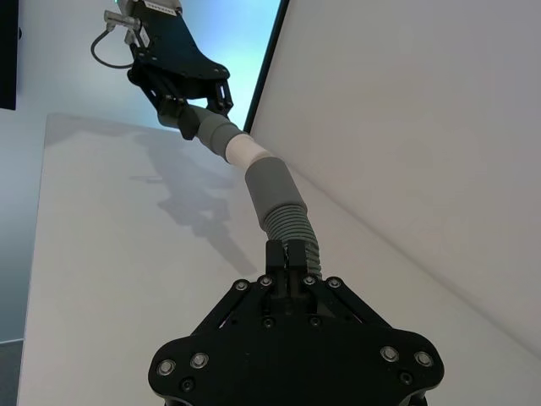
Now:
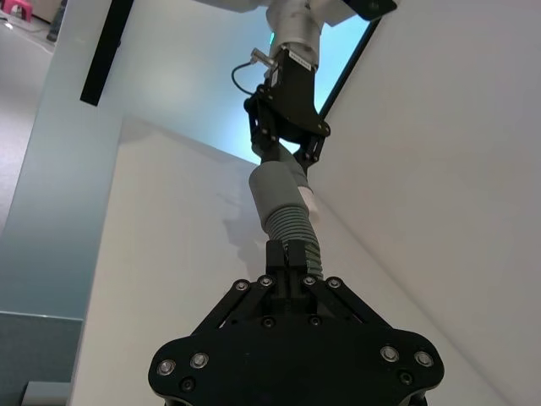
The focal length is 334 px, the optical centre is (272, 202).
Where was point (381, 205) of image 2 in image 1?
[335, 153]
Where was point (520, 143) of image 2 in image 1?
[452, 64]
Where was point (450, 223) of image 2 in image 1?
[401, 158]
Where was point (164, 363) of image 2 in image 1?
on the gripper
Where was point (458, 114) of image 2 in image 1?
[392, 46]
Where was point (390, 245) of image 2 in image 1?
[350, 191]
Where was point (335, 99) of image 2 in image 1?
[272, 54]
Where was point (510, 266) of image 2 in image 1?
[460, 187]
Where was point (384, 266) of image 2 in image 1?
[348, 212]
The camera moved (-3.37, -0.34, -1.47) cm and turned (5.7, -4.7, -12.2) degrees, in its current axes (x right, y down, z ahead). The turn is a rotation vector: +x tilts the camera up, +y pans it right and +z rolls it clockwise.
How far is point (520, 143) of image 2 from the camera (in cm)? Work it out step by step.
In image 1: (452, 64)
Lens distortion: small
Corrected for the turn = (452, 64) rotated by (-5.7, 4.7, 12.2) degrees = (505, 139)
Parallax in x = 505 - 520 = -15 px
Pixels from centre = 505 - 272 = 233 px
Depth = (focal length * move right - pixels from centre * move ahead) / parallax = (334 * (-3.37) - 233 * (-1.47)) / (-15) = (-1125.58 - (-342.51)) / (-15) = -783.07 / (-15) = 52.2 cm
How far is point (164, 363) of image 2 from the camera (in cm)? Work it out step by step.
In image 1: it moves with the camera, so can't triangulate
Depth ≈ 10.4 cm
